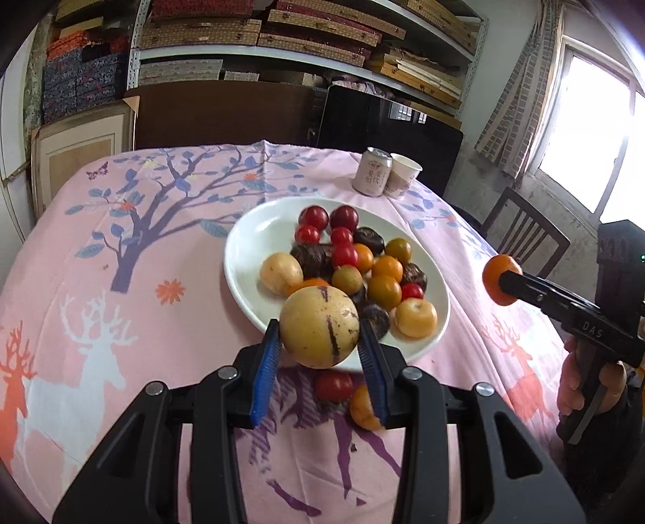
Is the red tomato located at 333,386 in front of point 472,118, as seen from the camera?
yep
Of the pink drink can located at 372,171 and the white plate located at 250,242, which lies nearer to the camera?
white plate
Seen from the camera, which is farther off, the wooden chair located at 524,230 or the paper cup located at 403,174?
wooden chair
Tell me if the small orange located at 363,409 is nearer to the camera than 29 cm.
yep
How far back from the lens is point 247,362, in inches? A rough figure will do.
3
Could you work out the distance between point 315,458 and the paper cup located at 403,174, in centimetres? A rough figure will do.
49
